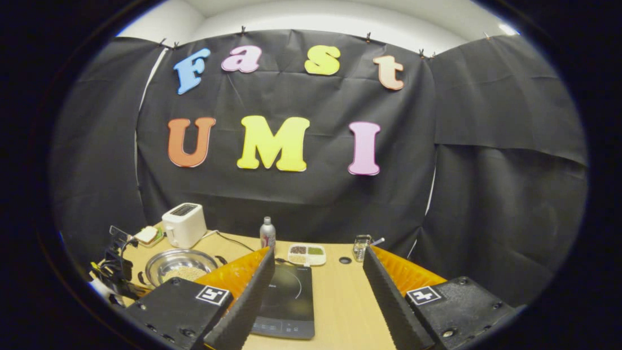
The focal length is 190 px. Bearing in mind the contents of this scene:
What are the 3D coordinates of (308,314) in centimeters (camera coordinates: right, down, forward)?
(-1.1, 40.5, 34.1)

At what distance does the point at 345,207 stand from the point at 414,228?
45.7 cm

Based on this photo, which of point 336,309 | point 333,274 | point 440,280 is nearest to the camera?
point 440,280

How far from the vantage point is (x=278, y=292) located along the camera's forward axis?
42.5 cm

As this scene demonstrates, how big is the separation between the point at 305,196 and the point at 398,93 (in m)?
0.82

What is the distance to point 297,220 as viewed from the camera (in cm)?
93.4

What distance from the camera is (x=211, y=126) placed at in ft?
2.86

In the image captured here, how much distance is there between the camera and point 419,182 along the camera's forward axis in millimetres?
879

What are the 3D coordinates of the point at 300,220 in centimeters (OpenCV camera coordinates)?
(-5.6, 27.0, 93.4)

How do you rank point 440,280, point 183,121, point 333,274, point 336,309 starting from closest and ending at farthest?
point 440,280 < point 336,309 < point 333,274 < point 183,121

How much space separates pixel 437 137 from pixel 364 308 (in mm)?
987

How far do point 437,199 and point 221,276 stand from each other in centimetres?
103.0

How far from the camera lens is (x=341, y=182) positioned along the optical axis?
913mm

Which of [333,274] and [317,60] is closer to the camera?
[333,274]

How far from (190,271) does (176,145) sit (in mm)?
802

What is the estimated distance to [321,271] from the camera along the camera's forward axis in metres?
0.59

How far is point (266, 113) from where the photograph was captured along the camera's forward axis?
2.938ft

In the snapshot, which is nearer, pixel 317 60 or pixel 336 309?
pixel 336 309

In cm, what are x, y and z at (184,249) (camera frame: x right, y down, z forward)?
(-44.4, 28.9, 47.4)

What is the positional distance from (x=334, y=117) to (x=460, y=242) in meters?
0.95

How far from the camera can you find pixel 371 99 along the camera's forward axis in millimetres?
875

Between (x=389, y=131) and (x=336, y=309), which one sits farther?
(x=389, y=131)

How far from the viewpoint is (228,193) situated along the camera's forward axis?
35.87 inches
